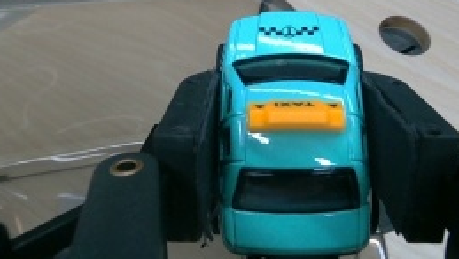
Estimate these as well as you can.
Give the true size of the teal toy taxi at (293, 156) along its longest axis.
6.3 centimetres.
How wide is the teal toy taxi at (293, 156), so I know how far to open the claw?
3.2 centimetres.
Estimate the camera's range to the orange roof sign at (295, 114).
8.4 centimetres.
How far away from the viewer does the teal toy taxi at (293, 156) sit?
8.3 centimetres.
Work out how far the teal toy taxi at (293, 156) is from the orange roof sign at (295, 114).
0.9 centimetres.
